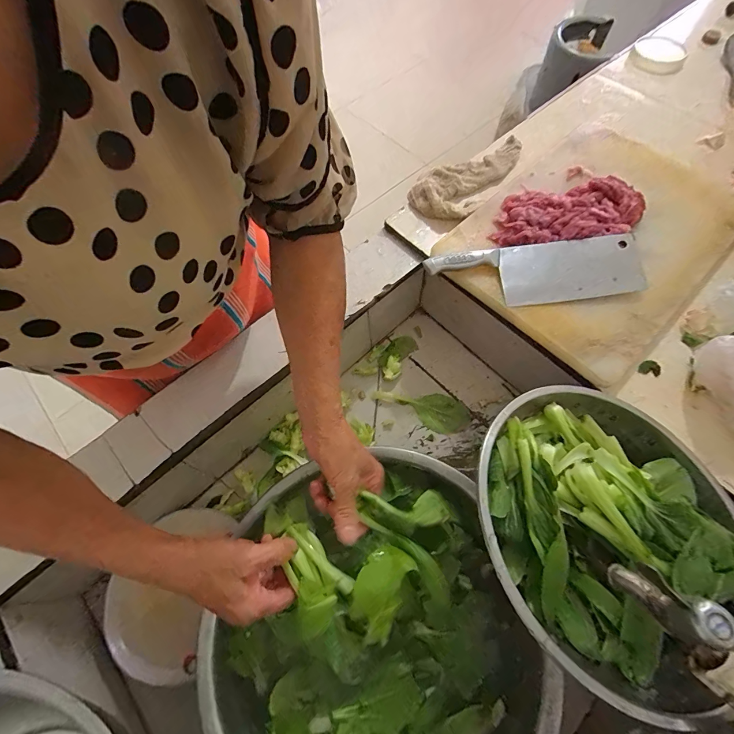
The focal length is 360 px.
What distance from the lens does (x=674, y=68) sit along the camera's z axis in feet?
2.513

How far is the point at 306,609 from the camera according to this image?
0.337m

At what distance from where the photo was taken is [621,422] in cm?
44.4

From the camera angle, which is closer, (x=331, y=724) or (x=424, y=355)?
(x=331, y=724)

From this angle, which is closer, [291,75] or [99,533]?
[291,75]

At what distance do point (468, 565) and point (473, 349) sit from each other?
338mm

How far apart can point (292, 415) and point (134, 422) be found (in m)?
0.215

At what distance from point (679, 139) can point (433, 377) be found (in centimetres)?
71.7

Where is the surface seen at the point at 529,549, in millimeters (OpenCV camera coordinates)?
(162, 181, 354)

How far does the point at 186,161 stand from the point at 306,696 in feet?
1.667

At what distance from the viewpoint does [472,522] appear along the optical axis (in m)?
0.448

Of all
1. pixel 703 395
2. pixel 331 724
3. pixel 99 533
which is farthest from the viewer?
pixel 703 395

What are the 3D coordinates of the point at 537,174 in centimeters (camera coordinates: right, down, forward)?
(28.8, -32.5, 60.1)

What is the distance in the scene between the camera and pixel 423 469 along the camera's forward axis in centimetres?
46.1

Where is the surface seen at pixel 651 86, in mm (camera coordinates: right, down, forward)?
(627, -618, 785)

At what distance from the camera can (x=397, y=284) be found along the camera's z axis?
55.5cm

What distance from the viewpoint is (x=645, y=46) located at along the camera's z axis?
33.31 inches

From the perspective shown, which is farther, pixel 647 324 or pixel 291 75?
pixel 647 324

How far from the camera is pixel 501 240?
53.0 cm

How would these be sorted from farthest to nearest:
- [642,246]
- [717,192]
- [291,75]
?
[717,192] → [642,246] → [291,75]

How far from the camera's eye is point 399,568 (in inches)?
14.11

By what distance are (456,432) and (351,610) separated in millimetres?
316

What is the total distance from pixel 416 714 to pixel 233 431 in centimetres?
39.3
